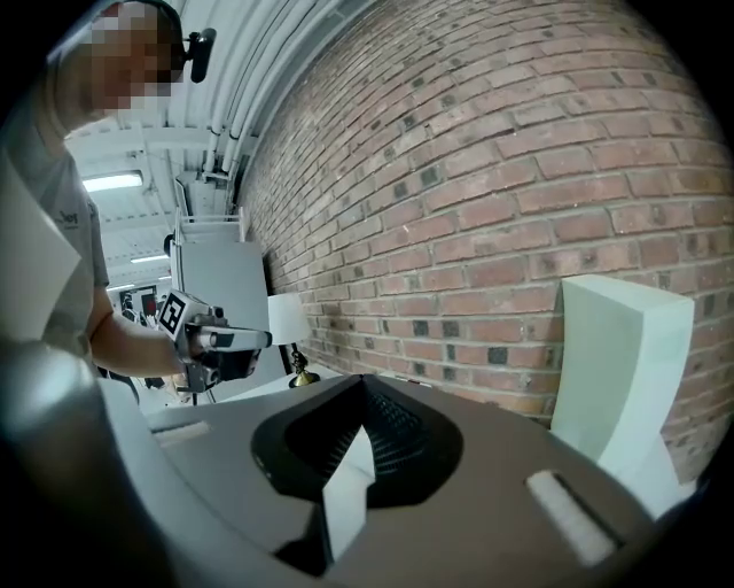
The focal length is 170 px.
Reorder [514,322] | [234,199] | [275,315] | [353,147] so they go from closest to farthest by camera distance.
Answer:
[514,322]
[353,147]
[275,315]
[234,199]

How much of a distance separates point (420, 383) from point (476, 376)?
6.35 inches

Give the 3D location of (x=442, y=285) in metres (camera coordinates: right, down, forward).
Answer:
(0.167, -0.015, 0.373)

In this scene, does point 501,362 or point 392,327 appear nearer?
point 501,362

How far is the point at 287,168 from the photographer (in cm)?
78.6

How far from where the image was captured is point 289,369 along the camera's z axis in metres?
1.12

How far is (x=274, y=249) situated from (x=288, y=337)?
70.7cm

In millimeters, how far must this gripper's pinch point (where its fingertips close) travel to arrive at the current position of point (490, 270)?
328

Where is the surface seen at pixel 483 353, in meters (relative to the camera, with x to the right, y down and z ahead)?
(0.253, 0.134, 0.328)

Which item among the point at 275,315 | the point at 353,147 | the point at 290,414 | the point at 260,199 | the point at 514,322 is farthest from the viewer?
the point at 260,199

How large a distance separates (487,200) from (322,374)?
833mm

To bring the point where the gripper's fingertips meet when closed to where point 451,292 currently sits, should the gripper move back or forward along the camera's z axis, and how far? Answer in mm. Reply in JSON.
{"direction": "forward", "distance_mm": 256}

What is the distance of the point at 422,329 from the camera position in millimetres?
425

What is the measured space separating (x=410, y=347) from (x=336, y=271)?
362 mm

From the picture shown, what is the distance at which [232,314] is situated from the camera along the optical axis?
85.7 cm

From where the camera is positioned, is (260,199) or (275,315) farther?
(260,199)

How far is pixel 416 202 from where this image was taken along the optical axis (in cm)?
37.7

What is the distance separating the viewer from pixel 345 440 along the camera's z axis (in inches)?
3.23

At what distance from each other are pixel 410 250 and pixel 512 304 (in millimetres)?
255

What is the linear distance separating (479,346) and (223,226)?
2.06 meters

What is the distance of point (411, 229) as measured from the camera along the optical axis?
400mm

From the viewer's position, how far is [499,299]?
11.63 inches

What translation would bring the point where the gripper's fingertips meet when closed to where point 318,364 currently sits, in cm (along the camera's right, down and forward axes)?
(-24.9, 32.2, 73.2)

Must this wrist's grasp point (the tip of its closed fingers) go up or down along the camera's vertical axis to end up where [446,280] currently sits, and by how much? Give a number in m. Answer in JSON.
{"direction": "up", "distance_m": 0.078}

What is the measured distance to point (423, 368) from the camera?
437 millimetres

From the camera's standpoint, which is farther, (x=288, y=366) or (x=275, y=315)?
(x=288, y=366)

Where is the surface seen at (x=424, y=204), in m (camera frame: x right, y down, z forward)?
(0.131, -0.200, 0.365)
